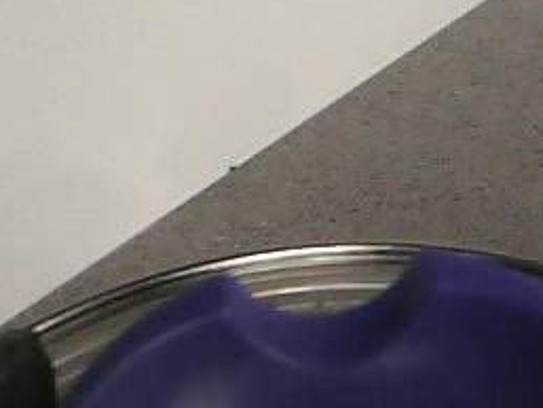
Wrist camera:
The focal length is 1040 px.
**depth from camera for the spot at pixel column 252, row 85
(A) 47 cm (B) 72 cm**
A

**Depth comparison between the spot at pixel column 292, row 138 and the spot at pixel column 36, row 358: which is farther?
(A) the spot at pixel column 292, row 138 (B) the spot at pixel column 36, row 358**
A

**What depth does the camera see the spot at pixel column 83, row 53 at?
(A) 39 cm (B) 71 cm**
A

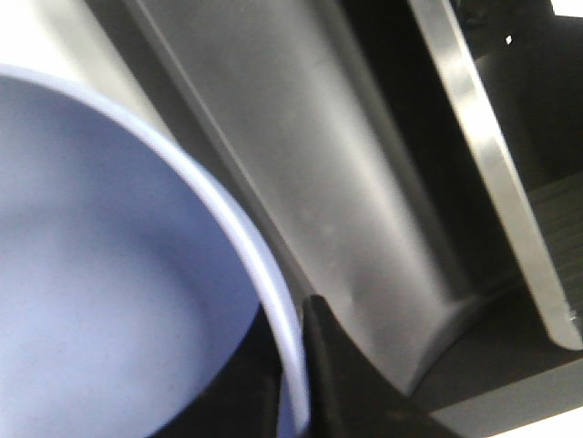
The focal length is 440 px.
**depth from camera for the spot at pixel column 282, row 27
(A) 50 cm (B) 24 cm (C) 104 cm**
B

**Depth comparison between the spot at pixel column 61, row 329 and the spot at pixel column 89, row 37: which is farther?
(A) the spot at pixel column 89, row 37 (B) the spot at pixel column 61, row 329**
A

**What depth does the camera see the spot at pixel column 321, row 21 at?
(A) 25 cm (B) 17 cm**
A

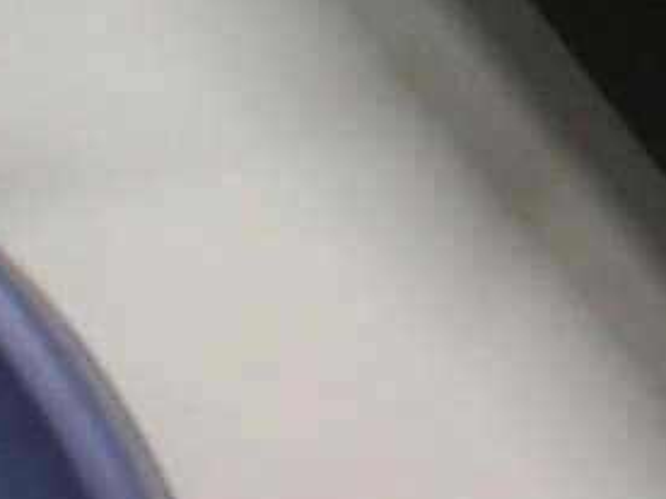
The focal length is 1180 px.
**depth from camera for the spot at pixel column 92, row 116
(A) 57 cm (B) 30 cm (C) 16 cm**
B

**What depth does the camera see the spot at pixel column 478, row 273 at?
(A) 52 cm (B) 31 cm (C) 19 cm (D) 11 cm**
B

